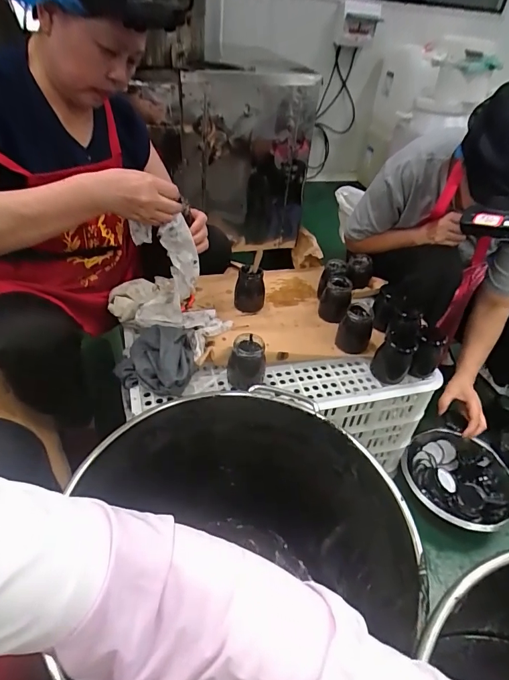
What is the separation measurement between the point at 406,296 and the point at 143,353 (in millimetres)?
532

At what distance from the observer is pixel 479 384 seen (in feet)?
4.105

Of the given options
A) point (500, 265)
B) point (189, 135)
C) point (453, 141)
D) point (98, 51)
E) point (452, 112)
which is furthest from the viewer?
point (452, 112)

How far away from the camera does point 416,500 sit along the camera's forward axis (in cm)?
90.9

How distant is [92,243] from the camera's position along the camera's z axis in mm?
817

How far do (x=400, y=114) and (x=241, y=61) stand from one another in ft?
3.159

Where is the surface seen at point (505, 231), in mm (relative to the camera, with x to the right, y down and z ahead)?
(391, -169, 645)

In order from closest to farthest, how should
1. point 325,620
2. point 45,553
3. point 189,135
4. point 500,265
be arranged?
point 45,553 → point 325,620 → point 500,265 → point 189,135

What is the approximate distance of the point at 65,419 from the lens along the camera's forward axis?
91.4 cm

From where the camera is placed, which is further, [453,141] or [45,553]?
[453,141]

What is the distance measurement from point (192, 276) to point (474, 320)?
0.675 meters

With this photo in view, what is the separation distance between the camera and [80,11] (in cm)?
60.1

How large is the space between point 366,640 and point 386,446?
683 mm

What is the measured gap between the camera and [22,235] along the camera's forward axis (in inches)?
23.83

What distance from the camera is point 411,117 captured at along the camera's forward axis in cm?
182.8

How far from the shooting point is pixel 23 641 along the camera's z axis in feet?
0.683

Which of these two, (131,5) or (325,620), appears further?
(131,5)

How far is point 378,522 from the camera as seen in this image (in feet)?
1.917

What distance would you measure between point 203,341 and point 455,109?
1.603 m

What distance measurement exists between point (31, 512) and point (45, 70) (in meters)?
0.725

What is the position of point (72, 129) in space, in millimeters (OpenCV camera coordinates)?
(-326, -378, 741)

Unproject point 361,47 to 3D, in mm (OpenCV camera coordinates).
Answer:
(483, -1319, 1871)
